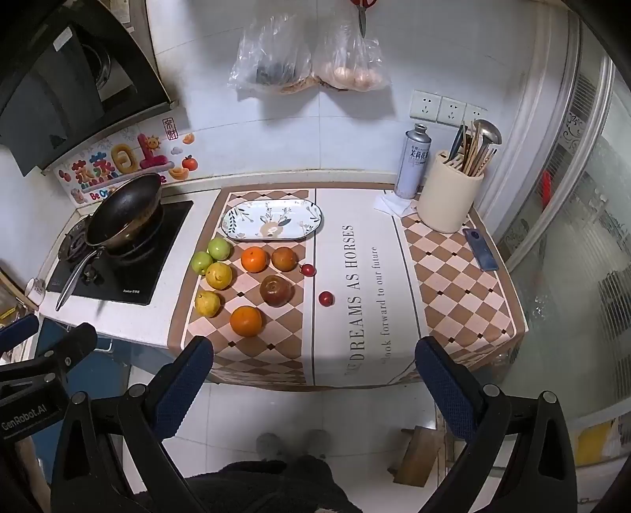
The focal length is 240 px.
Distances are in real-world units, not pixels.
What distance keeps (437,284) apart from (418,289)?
5.8 centimetres

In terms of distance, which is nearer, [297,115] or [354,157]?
[297,115]

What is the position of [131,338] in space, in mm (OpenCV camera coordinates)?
(-457, 175, 471)

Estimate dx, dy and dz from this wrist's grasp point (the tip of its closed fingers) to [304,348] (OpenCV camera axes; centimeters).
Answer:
(-1.9, 12.2, 33.7)

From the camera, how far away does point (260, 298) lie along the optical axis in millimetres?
534

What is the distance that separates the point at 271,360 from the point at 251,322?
0.297ft

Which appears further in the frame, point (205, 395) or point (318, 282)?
point (205, 395)

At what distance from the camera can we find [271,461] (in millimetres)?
756

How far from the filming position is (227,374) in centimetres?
56.8

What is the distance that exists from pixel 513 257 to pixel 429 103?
546mm

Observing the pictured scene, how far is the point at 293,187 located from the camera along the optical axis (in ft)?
2.513

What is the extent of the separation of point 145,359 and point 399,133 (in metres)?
1.100

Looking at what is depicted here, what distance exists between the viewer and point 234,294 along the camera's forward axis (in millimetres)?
542

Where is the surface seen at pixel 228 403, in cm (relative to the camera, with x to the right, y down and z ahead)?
(-43.2, 68.5, 105.7)

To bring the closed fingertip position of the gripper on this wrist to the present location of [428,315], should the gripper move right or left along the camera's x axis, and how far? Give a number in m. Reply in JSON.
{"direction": "right", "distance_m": 0.254}

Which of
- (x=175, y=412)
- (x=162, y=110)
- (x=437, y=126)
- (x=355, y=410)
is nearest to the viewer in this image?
(x=175, y=412)

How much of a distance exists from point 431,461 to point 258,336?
37.54 inches

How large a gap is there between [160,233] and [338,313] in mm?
604

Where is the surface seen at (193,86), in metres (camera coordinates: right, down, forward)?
(-0.342, -0.515, 0.484)

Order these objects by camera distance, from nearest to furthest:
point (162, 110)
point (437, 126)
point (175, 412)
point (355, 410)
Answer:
point (175, 412), point (162, 110), point (437, 126), point (355, 410)

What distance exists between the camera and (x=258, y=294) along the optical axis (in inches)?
21.29

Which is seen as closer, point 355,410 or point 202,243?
point 202,243

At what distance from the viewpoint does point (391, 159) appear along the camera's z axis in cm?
70.8

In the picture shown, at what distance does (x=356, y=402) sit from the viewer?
105.8 cm

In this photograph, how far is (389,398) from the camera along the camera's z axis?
1059mm

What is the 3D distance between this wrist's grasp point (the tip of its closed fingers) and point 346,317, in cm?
38.5

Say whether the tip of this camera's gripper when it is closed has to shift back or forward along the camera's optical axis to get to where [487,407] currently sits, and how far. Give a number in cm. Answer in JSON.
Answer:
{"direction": "back", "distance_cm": 7.4}
